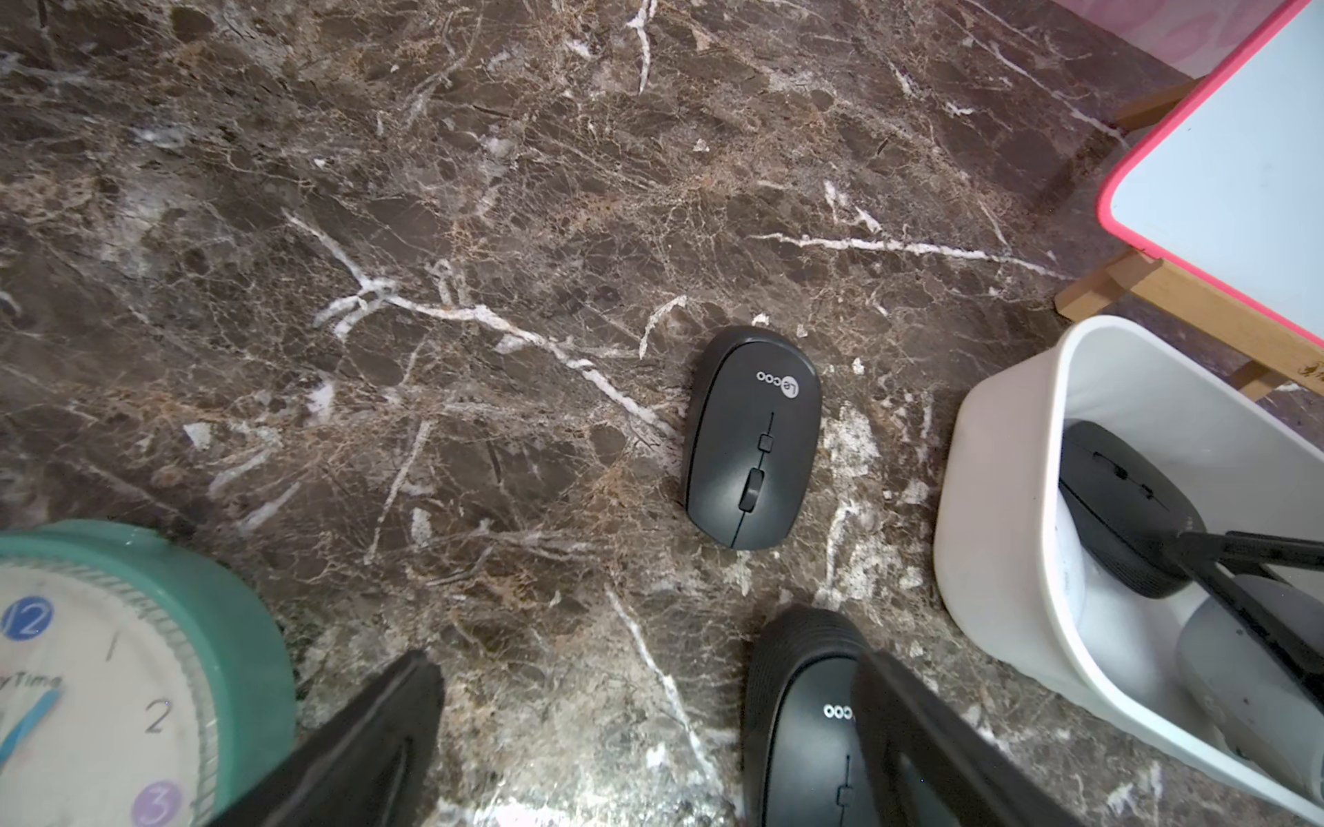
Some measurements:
The breadth of the black mouse at (756,397) is about 58 millimetres.
The longest visible dimension of the black mouse at (756,397) is 91 millimetres.
For the black mouse at (756,397) versus the teal clock, the deeper object is the black mouse.
